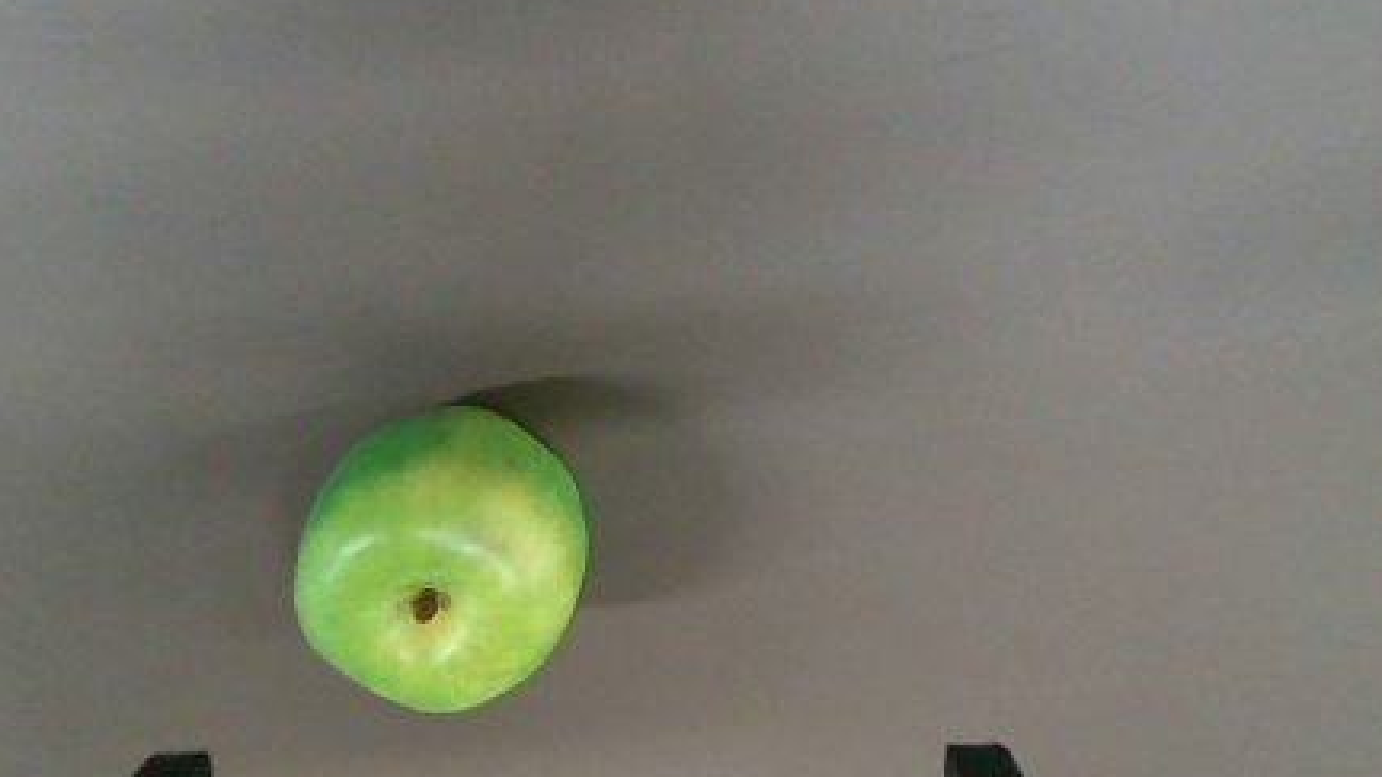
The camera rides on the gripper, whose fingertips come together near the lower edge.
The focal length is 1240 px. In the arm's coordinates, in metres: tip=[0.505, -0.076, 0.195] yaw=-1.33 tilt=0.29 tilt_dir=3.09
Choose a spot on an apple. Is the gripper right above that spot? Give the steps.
Apple: at (439, 570)
Spot straight below the gripper: (676, 256)
Offset right in the image ≈ -0.059 m
Offset up in the image ≈ -0.064 m
Image right, in the arm's axes = (cos(yaw), sin(yaw)) = (cos(-1.33), sin(-1.33)) = (0.238, -0.971)
Image up, in the arm's axes = (-sin(yaw), cos(yaw)) = (0.971, 0.238)
Move = offset right × image right + offset up × image up = -0.059 × (0.238, -0.971) + (-0.064) × (0.971, 0.238) = (-0.076, 0.042) m
New position = tip + move = (0.505, -0.076) + (-0.076, 0.042) = (0.429, -0.034) m
Distance to move = √((-0.076)² + 0.042²) = 0.087 m
Lined up (within 0.02 m)? 0.087 ≥ 0.02, so no
